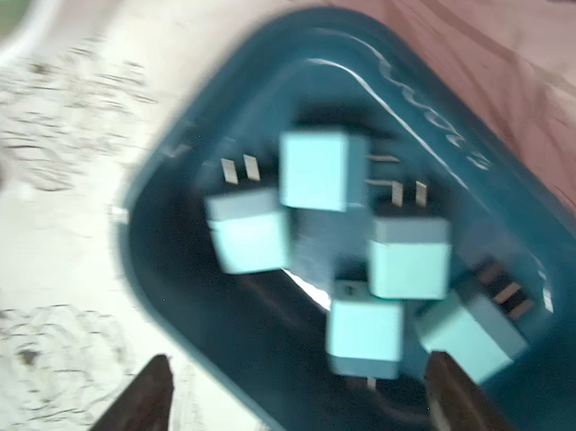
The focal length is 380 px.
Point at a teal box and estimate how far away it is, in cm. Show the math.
Pixel: (363, 318)
Opposite edges: (361, 377), (368, 291)
Apparent size = √((368 - 361)² + (377 - 291)²) = 86 px
Actual size ≈ 4.9 cm
Distance = focal length × actual size / apparent size = 380 × 4.9 / 86 = 21.7 cm
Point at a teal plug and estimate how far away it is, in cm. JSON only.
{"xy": [245, 214], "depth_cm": 21.1}
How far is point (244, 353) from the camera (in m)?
0.208
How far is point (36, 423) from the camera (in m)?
0.281
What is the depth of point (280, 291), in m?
0.248
